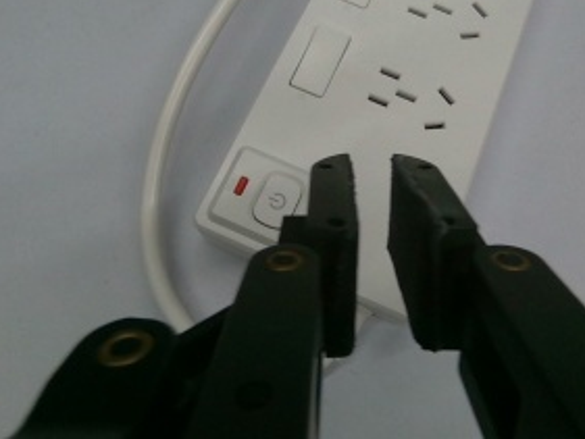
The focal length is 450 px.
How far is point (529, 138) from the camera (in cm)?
19.8
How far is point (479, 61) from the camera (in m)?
0.179
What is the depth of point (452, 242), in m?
0.078
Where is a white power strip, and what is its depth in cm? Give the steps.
Position in the image: (384, 86)
Edge pixels: (290, 41), (483, 140)
Apparent size = √((483 - 290)² + (140 - 41)²) = 217 px
Physical size ≈ 8.3 cm
Distance = focal length × physical size / apparent size = 450 × 8.3 / 217 = 17.2 cm
